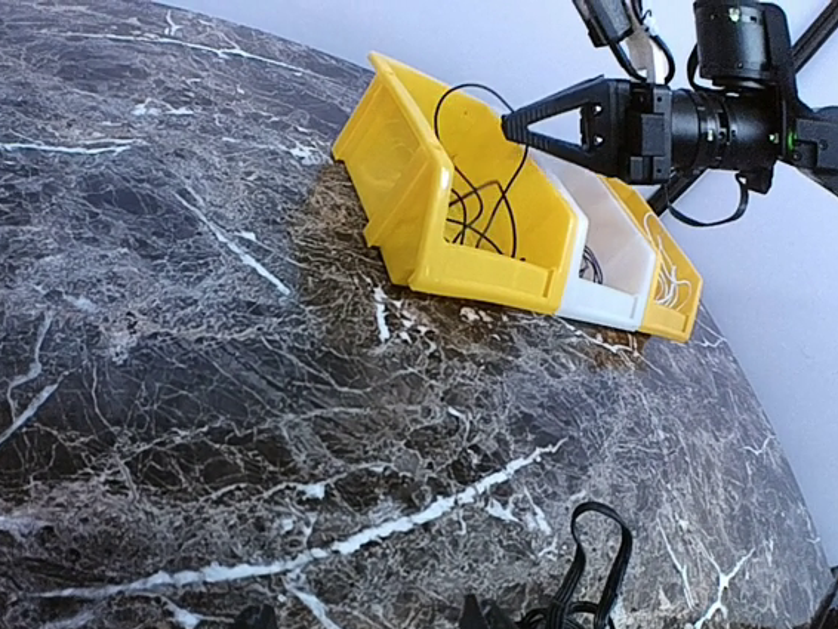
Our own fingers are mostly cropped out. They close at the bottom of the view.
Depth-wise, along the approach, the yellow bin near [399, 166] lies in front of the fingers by 9.6 in.
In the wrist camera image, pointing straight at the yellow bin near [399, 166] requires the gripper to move up.
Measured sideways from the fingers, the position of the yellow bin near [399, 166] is 0.8 in right.
